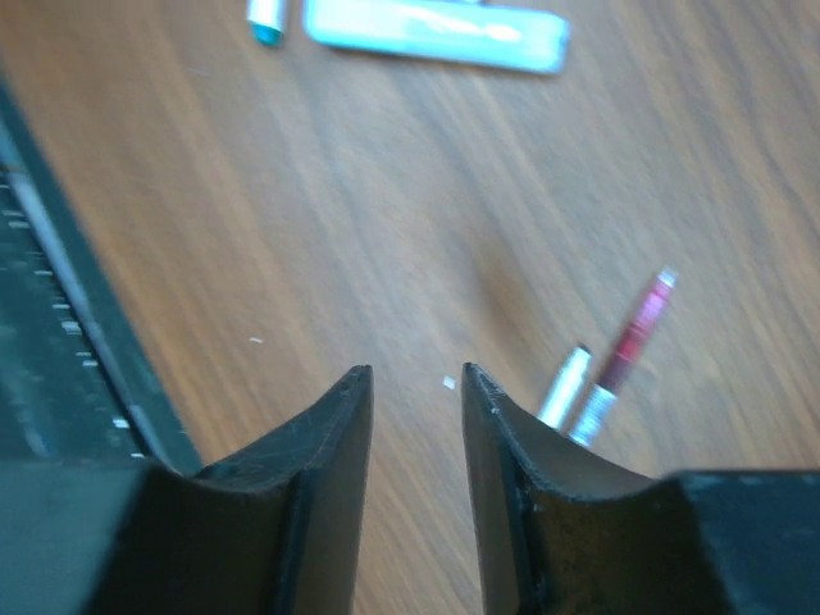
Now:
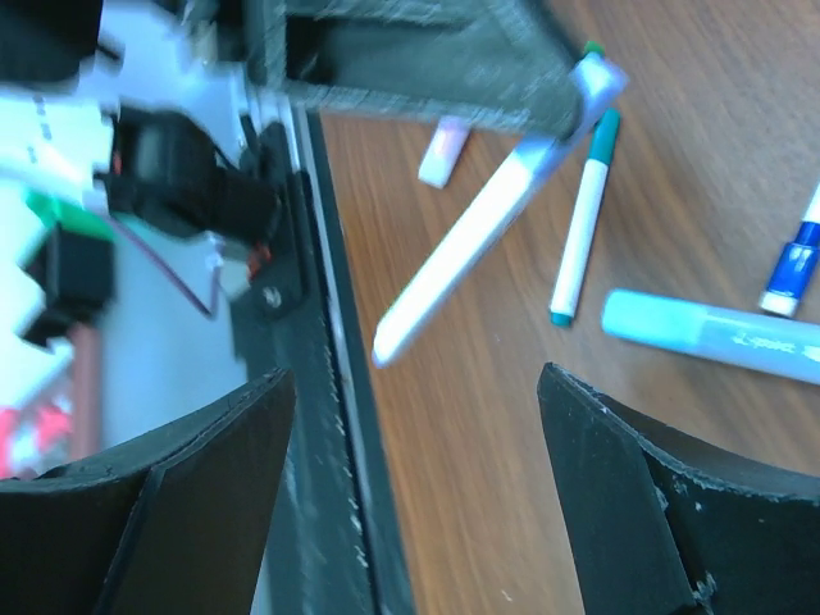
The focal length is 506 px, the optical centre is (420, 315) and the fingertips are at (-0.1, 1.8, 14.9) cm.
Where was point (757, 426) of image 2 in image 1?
[455, 118]
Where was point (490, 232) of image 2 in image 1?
out of view
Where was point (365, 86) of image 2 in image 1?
out of view
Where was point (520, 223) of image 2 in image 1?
out of view
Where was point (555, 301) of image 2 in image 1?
[256, 12]
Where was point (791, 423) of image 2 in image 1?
[478, 109]
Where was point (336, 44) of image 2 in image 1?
out of view
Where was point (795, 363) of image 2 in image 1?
[481, 45]
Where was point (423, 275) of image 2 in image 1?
out of view
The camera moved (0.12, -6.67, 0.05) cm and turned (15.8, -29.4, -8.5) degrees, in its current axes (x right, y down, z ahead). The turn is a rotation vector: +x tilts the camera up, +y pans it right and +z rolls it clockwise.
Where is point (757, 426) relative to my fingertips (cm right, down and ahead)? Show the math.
Same point in image 1: (455, 118)
Lens distortion: small
With the camera's turn undone = (455, 118) rotated by (-15.8, 29.4, 8.5) degrees = (764, 275)
Shift in y = 275 - 426 = -151 px
Pixels from centre = 275 - 315 = -40 px
Depth = (focal length * move down - pixels from centre * move ahead) / shift = (506 * (-6.67) - (-40) * 0.05) / (-151) = (-3375.02 - (-2)) / (-151) = -3373.02 / (-151) = 22.3 cm
Right of the camera ~ 15.1 cm
Down from the camera ~ 5.0 cm
Offset = (right, down, depth) - fingertips = (15.1, 5.0, 22.3) - (-0.1, 1.8, 14.9) = (15.2, 3.2, 7.4) cm
Between the fingers? no
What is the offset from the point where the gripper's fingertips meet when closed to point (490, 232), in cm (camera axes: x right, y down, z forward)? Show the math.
Same point in image 1: out of view, so can't triangulate
Depth ~ 14.6 cm
Right of the camera = (x - centre x) * depth / focal length = (490 - 420) * 14.6 / 506 = 2.0 cm
Down from the camera = (y - centre y) * depth / focal length = (232 - 315) * 14.6 / 506 = -2.4 cm
Offset = (right, down, depth) - fingertips = (2.0, -2.4, 14.6) - (-0.1, 1.8, 14.9) = (2.1, -4.2, -0.3) cm
Between the fingers? no
